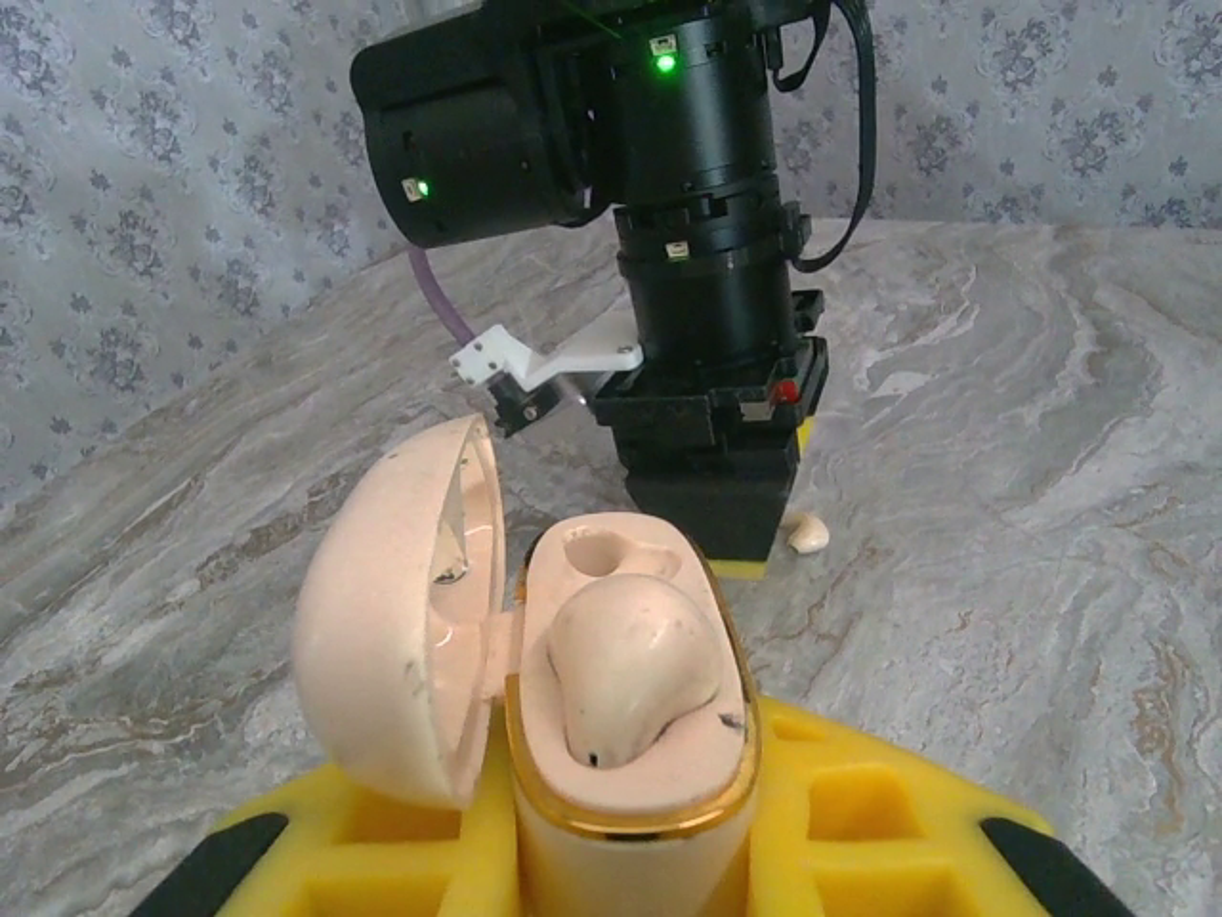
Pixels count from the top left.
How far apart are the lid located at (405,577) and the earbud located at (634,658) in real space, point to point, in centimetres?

2.0 centimetres

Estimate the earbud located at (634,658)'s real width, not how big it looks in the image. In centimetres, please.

1.4 centimetres

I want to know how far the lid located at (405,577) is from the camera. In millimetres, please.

61 millimetres

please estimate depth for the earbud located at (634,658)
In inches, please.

2.4 inches

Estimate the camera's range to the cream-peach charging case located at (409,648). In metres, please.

0.059 metres

